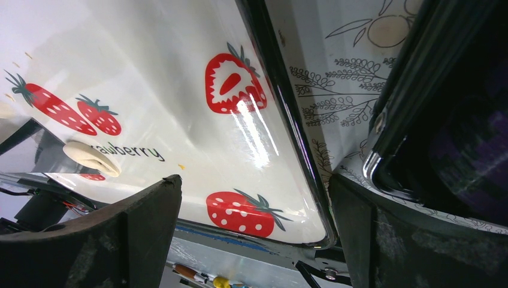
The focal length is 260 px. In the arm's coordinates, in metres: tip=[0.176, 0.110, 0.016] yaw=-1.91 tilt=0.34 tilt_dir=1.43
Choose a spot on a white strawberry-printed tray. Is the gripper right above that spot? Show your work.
White strawberry-printed tray: pixel (135, 74)
Going straight down, the gripper lands at: (262, 160)
Gap right in the image ≈ -0.070 m
Gap up in the image ≈ 0.046 m
Image right, in the arm's axes = (cos(yaw), sin(yaw)) = (cos(-1.91), sin(-1.91)) = (-0.333, -0.943)
Image up, in the arm's axes = (-sin(yaw), cos(yaw)) = (0.943, -0.333)
Move = gap right * image right + gap up * image up = -0.070 * (-0.333, -0.943) + 0.046 * (0.943, -0.333) = (0.067, 0.051) m
Target = tip + move = (0.176, 0.110) + (0.067, 0.051) = (0.243, 0.161) m
Distance to move = sqrt(0.067^2 + 0.051^2) = 0.084 m
Lined up (within 0.02 m)? 0.084 >= 0.02, so no
